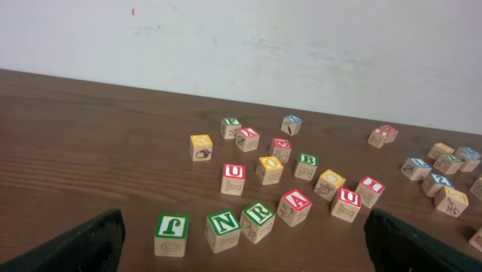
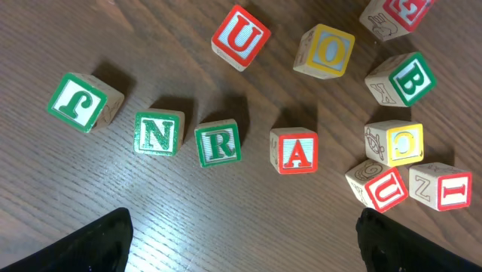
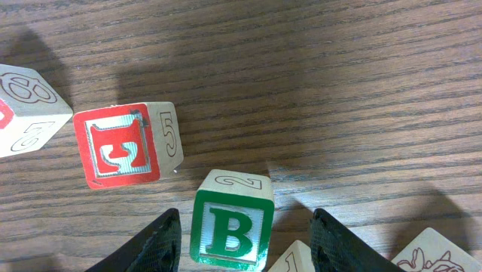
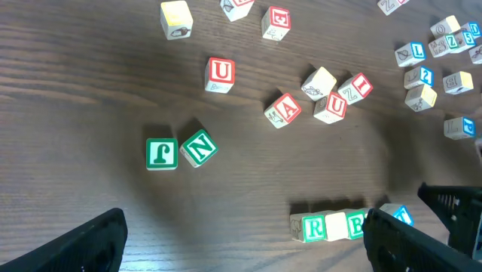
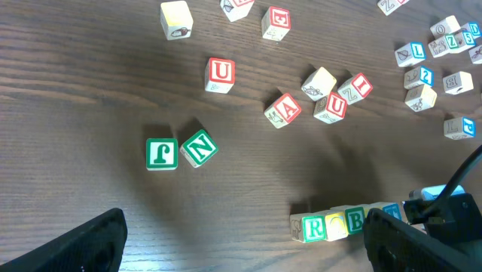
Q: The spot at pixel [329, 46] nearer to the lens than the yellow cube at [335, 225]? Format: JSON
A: {"answer": false}
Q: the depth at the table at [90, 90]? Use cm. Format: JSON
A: {"answer_cm": 26.5}
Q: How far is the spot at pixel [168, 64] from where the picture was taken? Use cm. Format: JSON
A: {"answer_cm": 30.0}
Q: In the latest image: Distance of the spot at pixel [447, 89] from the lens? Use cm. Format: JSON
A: {"answer_cm": 46.2}
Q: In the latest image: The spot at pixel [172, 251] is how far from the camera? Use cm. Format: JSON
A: {"answer_cm": 26.0}
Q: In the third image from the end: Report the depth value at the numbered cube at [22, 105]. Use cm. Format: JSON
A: {"answer_cm": 9.7}
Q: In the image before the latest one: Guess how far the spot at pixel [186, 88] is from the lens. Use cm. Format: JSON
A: {"answer_cm": 30.1}
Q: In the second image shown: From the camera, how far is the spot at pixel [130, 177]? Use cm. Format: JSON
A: {"answer_cm": 20.0}
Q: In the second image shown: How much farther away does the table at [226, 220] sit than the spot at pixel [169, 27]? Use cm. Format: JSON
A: {"answer_cm": 3.0}
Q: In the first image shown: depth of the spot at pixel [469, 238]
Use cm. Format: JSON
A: {"answer_cm": 34.5}
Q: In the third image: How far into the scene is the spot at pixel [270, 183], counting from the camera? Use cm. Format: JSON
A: {"answer_cm": 10.8}
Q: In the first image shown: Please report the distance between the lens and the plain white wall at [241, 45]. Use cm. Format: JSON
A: {"answer_cm": 55.4}
